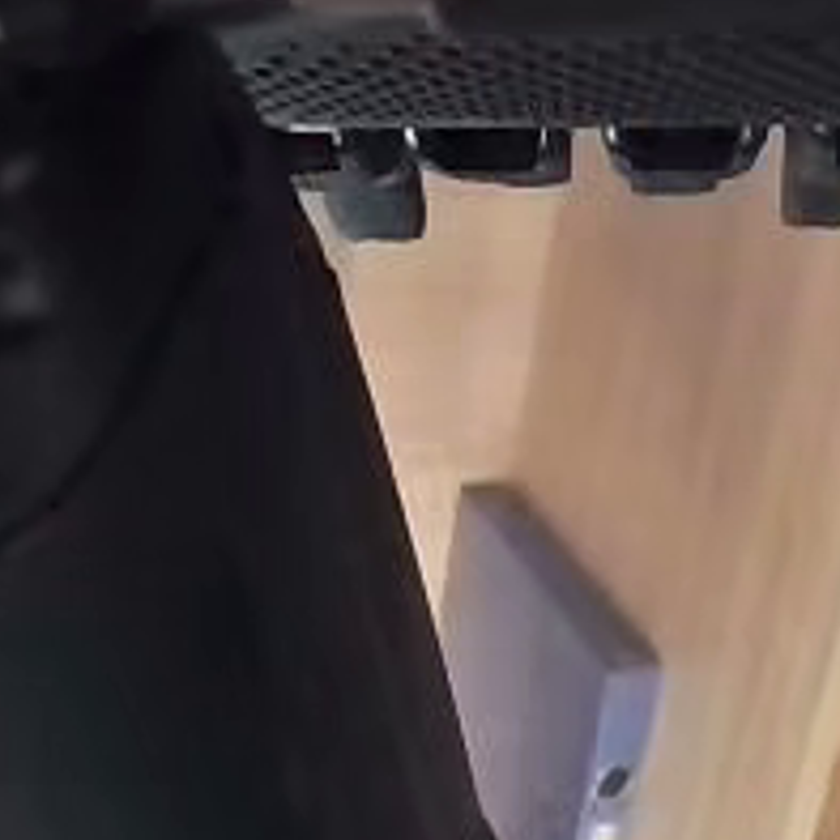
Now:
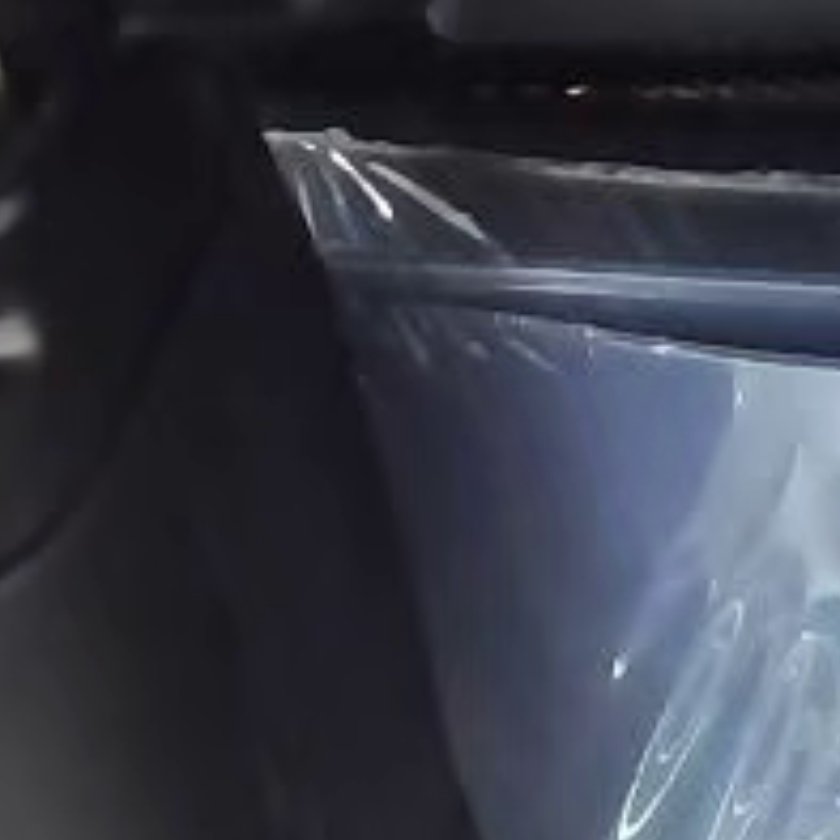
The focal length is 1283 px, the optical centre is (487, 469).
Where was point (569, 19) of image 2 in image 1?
on the gripper
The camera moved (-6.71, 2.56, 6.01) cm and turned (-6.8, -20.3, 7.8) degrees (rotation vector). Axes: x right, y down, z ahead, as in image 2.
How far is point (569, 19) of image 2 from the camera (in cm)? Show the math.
Match in image 1: it moves with the camera, so can't triangulate
Depth ≈ 5.6 cm
